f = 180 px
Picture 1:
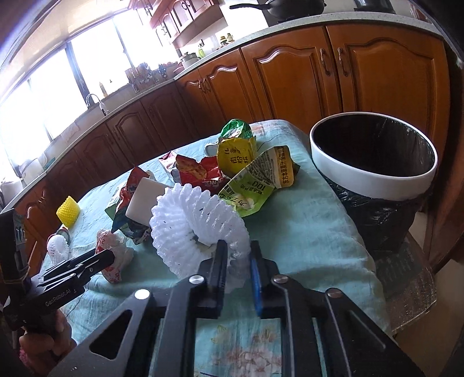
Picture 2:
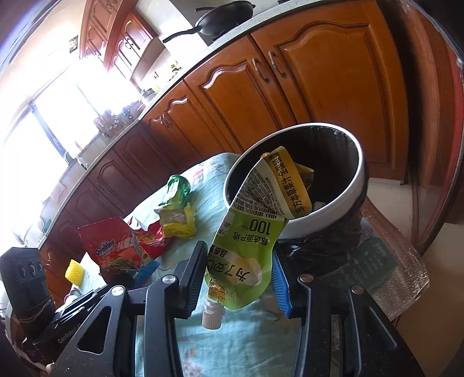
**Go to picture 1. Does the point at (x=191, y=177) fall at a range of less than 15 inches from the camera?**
Yes

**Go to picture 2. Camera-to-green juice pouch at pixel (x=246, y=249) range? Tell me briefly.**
Roughly 4 inches.

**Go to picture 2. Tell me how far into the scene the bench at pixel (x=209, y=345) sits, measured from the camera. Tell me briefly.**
I'd say 5 inches.

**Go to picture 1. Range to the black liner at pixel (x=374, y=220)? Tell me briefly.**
I'd say 5 inches.

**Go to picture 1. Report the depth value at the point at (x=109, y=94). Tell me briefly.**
Estimated at 49 inches.

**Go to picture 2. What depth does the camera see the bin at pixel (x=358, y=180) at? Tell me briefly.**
Approximately 6 inches.

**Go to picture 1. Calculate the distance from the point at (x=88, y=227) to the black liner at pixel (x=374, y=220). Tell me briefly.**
I get 22 inches.

